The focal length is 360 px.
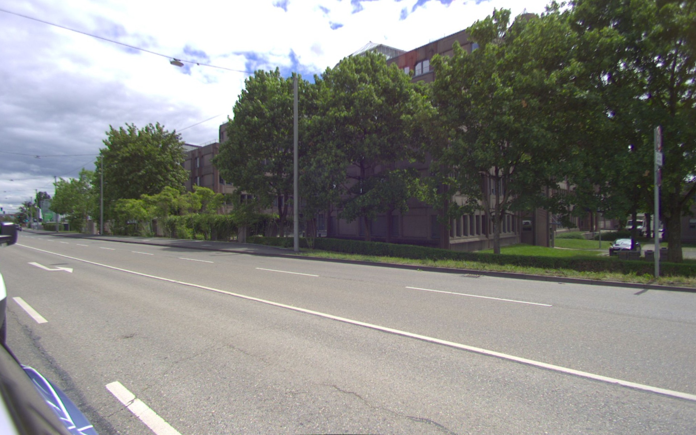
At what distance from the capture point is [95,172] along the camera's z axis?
2043 inches

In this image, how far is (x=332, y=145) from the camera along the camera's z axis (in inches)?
766

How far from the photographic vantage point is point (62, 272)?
11.5 metres

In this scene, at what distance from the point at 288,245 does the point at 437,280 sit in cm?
1469

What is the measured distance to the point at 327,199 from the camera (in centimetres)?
1905

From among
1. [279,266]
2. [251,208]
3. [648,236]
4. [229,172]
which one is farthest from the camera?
[648,236]

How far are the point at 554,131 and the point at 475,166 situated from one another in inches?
136

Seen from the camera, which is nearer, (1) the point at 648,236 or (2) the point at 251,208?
(2) the point at 251,208

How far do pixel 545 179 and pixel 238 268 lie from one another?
512 inches

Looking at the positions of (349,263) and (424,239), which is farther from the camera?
(424,239)

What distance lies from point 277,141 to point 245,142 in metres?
2.10

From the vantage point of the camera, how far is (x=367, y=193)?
2139 cm

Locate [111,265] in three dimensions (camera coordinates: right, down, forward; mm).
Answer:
(-8694, 1795, 13593)

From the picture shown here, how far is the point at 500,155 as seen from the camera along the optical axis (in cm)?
1535

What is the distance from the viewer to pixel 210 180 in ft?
180

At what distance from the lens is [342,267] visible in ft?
42.7

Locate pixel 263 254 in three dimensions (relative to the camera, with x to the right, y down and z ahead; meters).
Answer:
(-3.88, 1.81, 17.75)

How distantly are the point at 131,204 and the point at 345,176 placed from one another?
34.3 metres

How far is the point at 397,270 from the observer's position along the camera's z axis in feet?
38.9

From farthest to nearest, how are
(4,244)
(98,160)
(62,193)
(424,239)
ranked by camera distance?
(62,193) > (98,160) > (424,239) > (4,244)

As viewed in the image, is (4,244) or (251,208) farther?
(251,208)

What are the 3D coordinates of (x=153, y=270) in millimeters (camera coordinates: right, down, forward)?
(-6257, 1762, 11988)

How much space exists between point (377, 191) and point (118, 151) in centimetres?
3980
